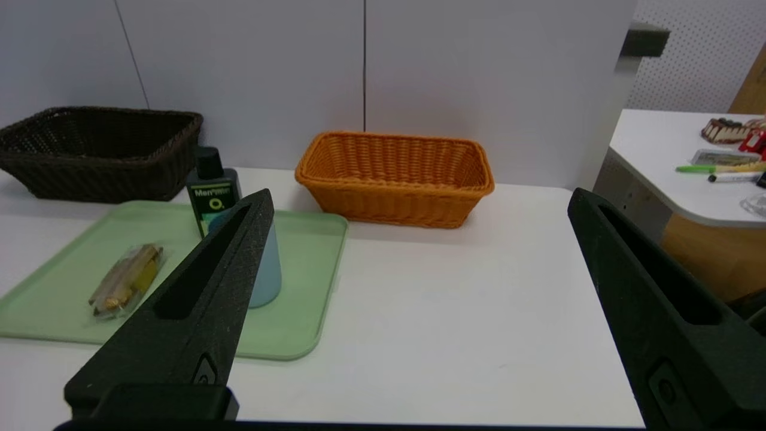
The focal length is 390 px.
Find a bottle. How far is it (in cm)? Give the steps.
Location: (211, 180)
Endpoints: (189, 195), (238, 181)
Apparent size = √((238 - 189)² + (195 - 181)²) = 51 px
True size ≈ 6.5 cm
Distance from the camera = focal length × true size / apparent size = 390 × 6.5 / 51 = 49.7 cm
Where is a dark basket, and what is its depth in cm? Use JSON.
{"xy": [84, 135], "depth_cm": 73.4}
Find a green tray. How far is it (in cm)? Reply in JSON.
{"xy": [46, 310], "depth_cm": 44.5}
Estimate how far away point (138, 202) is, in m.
0.63
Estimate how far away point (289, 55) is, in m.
0.65
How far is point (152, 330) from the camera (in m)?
0.07
